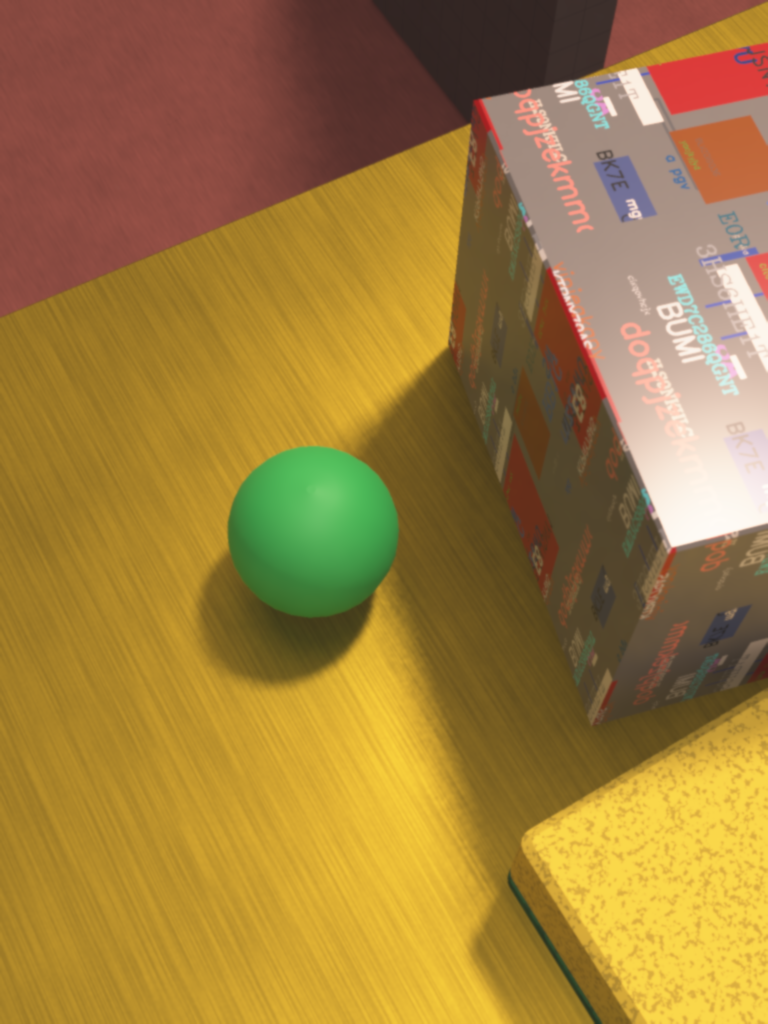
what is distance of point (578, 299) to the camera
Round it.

11 in.

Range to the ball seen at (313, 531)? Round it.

12 in.

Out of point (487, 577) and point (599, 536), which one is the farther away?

Point (487, 577).

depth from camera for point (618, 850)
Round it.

11 in.

